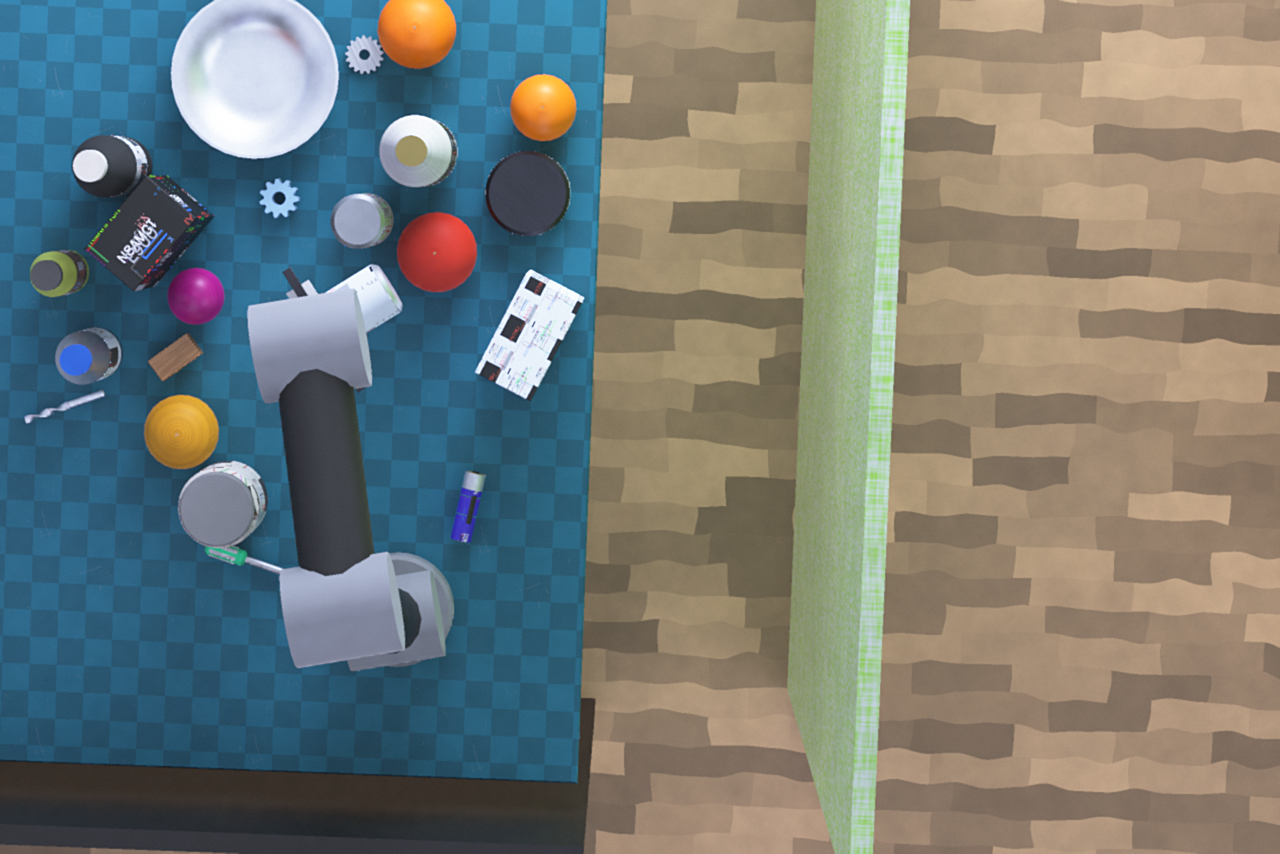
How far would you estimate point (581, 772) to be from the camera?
4.080 metres

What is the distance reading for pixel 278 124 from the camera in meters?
3.759

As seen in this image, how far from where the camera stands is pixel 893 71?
128.21 inches

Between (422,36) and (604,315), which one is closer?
(422,36)

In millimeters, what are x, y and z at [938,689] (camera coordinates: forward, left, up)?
(4660, -371, -327)

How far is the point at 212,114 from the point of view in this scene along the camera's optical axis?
375.4 cm

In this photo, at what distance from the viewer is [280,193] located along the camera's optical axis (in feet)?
12.375

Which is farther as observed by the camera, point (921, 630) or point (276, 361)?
point (921, 630)

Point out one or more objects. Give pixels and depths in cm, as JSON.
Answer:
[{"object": "gear", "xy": [356, 51], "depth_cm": 375.5}, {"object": "block", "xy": [175, 357], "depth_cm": 376.2}]

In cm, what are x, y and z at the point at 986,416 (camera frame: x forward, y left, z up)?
(463.7, -42.9, 1.3)

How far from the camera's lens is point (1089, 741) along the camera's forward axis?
466.4 cm

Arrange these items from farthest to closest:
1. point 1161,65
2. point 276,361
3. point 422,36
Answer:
1. point 1161,65
2. point 422,36
3. point 276,361

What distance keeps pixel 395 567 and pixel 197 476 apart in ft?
0.732

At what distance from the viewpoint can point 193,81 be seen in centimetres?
374.9

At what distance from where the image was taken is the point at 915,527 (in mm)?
4646

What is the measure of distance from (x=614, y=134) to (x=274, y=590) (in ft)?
3.370

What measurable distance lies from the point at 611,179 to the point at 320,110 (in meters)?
0.921

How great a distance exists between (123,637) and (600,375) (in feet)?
3.271
